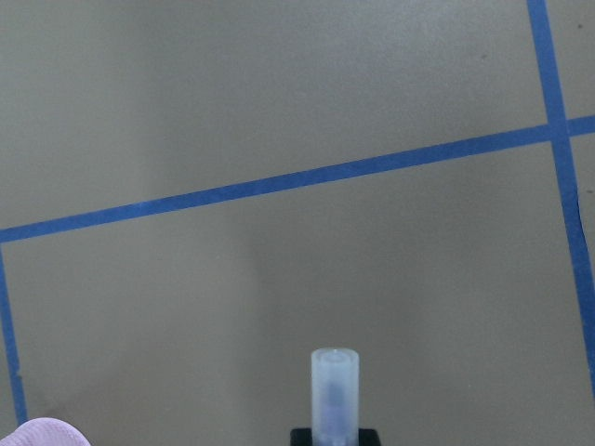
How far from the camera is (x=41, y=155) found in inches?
12.63

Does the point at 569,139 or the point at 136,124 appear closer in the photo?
the point at 569,139

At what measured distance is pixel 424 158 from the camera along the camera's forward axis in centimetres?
27.1

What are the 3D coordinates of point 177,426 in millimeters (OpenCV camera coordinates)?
(-86, 145, 304)

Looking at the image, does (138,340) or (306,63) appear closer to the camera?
(306,63)

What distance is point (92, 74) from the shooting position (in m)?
0.311

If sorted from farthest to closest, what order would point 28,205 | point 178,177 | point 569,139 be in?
point 28,205 → point 178,177 → point 569,139

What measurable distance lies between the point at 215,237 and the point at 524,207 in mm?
200

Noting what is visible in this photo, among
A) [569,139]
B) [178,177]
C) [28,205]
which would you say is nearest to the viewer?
[569,139]

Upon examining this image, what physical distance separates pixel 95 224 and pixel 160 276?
6.3 cm

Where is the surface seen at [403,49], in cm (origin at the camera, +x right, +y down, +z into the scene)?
(6.7, -10.9, 27.2)

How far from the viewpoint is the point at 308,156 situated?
28.5cm

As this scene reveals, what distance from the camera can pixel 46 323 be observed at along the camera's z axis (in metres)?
0.323

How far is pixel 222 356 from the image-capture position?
0.975 ft

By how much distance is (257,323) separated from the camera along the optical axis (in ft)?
0.960

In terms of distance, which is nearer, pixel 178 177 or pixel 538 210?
pixel 538 210

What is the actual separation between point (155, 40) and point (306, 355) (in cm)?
24.2

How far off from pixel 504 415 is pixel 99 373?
0.915 feet

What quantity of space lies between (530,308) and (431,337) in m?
0.061

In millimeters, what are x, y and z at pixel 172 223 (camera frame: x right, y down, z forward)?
(-88, 1, 303)

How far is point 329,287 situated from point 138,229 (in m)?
0.142

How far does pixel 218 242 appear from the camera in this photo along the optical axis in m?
0.297

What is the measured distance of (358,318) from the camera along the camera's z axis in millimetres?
280
